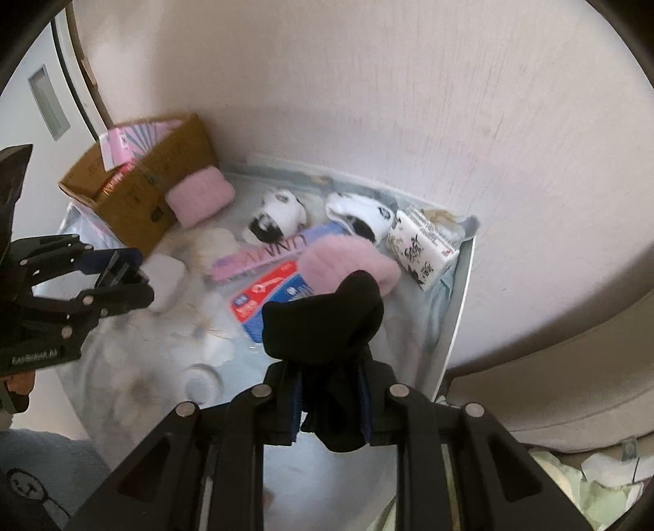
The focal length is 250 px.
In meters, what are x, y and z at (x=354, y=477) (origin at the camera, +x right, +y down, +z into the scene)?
(0.023, 0.165, 0.157)

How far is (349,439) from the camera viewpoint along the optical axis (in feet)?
0.28

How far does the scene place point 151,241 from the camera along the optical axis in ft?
0.85

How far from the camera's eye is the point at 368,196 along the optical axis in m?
0.25

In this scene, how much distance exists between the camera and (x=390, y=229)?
0.23 metres

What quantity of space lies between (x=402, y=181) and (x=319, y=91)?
11.7 cm

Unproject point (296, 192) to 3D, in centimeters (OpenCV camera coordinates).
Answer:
(-3.6, -10.0, 28.7)

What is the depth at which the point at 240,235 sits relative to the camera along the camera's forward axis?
0.27m

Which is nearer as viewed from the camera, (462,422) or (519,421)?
(462,422)

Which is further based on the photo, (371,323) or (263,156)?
(263,156)

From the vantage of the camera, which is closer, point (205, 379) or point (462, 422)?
point (462, 422)

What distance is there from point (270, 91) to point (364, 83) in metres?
0.10

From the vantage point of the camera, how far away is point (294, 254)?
0.781ft

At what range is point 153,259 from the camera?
0.845 feet

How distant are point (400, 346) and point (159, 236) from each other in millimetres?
306

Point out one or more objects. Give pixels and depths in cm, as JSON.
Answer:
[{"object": "black sock", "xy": [327, 323], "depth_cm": 9.0}]

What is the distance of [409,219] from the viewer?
21.9 centimetres
